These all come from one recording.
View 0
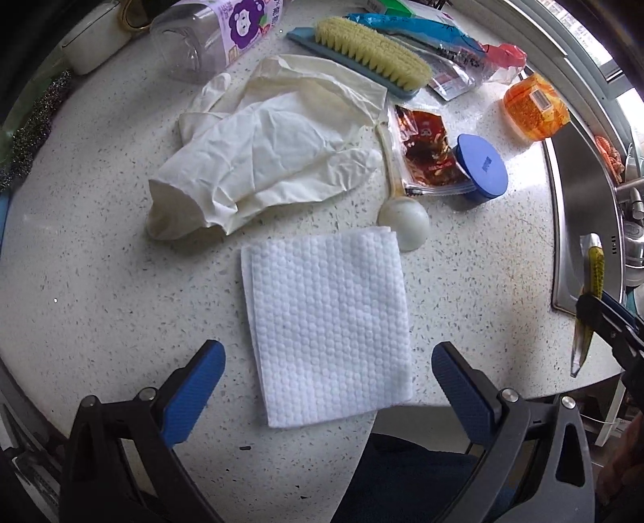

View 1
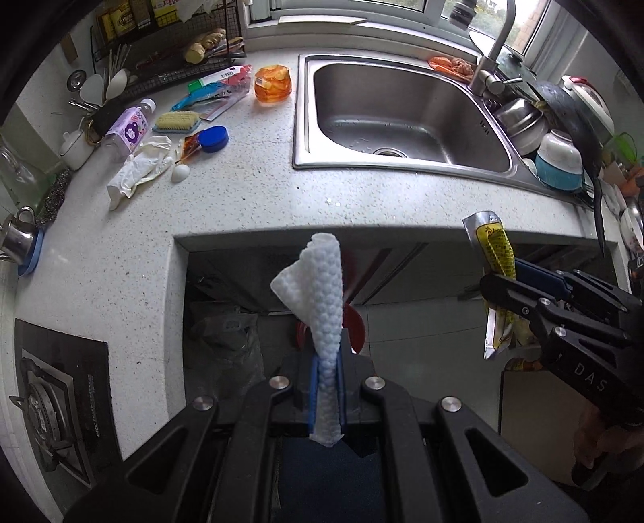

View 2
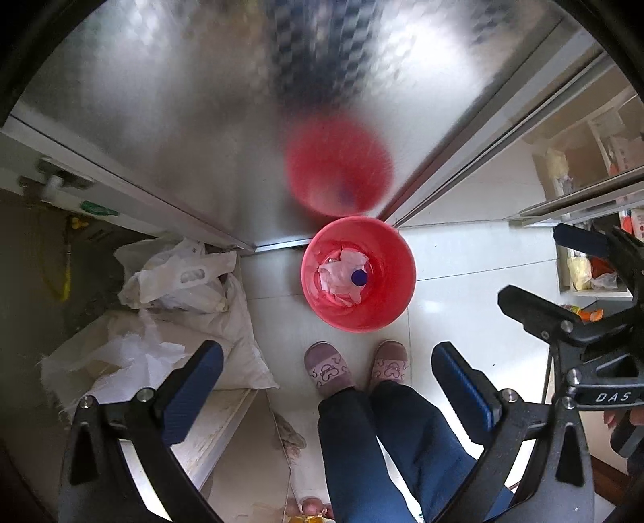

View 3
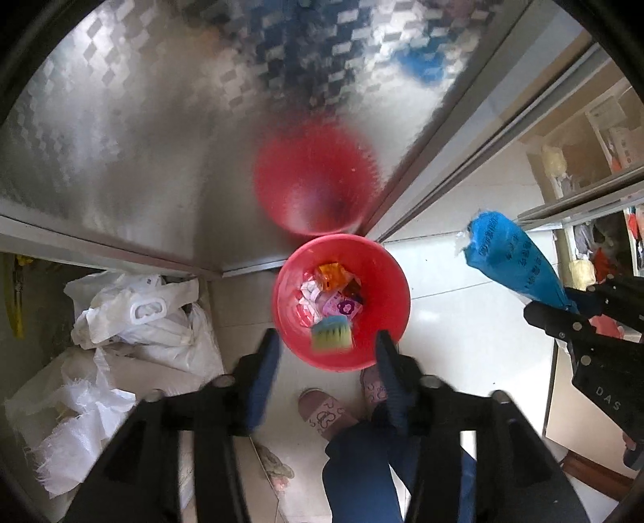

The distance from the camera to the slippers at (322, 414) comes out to 579 millimetres.
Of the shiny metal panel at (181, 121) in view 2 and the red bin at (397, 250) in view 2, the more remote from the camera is the red bin.
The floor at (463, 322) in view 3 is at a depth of 613 millimetres.
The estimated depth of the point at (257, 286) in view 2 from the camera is 616 millimetres.
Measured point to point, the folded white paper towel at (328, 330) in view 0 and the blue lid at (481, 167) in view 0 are 151 millimetres apart.
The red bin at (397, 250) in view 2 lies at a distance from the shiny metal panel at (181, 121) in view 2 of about 390 millimetres.
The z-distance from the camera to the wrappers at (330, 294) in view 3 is 605 millimetres.
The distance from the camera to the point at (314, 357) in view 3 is 415 millimetres.
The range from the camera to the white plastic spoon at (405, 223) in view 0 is 137 millimetres.
